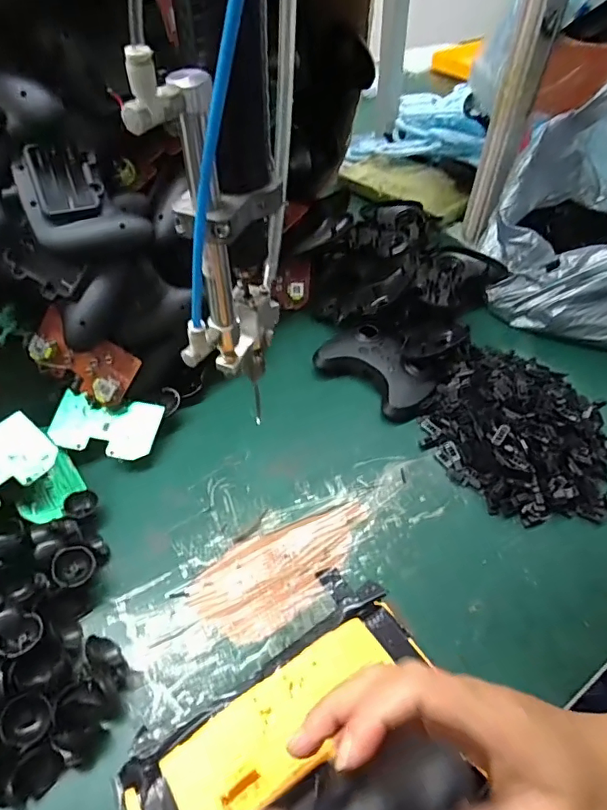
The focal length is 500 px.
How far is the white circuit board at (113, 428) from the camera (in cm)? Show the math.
Opposite edges: (53, 417), (157, 435)
True size ≈ 9.3 cm
Size in pixels = √((157 - 53)² + (435 - 417)²) = 106 px
Depth = focal length · true size / size in pixels = 500 · 9.3 / 106 = 43.9 cm
